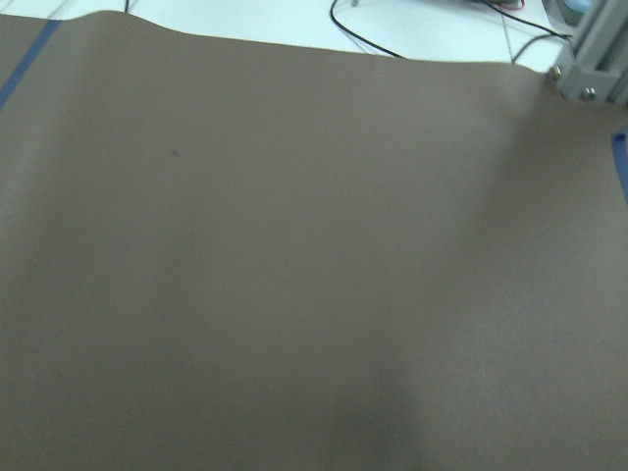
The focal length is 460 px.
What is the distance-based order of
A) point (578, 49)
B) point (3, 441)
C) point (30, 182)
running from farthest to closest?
point (578, 49) → point (30, 182) → point (3, 441)

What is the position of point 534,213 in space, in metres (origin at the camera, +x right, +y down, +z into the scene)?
(0.128, -0.014, 0.266)

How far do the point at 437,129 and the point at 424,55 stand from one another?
0.265m

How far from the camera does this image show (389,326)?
0.222 meters

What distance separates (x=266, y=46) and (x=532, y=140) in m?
0.198

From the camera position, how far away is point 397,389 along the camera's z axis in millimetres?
206

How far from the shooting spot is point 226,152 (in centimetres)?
27.8

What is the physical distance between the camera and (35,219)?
24.4 cm

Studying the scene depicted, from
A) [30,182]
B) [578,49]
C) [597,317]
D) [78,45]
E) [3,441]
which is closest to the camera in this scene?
[3,441]

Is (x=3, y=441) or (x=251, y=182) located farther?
(x=251, y=182)

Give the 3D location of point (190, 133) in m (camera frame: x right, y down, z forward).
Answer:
(-0.077, -0.065, 0.285)

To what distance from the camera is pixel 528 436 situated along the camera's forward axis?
19.8 cm

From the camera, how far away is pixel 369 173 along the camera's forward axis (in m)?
0.275

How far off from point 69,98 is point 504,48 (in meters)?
0.469

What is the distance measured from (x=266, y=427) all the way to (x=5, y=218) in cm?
17.8

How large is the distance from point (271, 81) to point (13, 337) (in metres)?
0.216

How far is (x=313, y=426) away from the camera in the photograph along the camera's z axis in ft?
0.640

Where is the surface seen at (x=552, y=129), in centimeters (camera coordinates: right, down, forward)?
(16.0, -7.3, 30.5)

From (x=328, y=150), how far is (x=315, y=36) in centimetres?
30.4

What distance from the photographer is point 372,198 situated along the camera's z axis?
0.265 meters

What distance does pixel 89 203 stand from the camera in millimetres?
251

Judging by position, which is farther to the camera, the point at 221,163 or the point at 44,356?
the point at 221,163

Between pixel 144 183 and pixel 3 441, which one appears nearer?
pixel 3 441
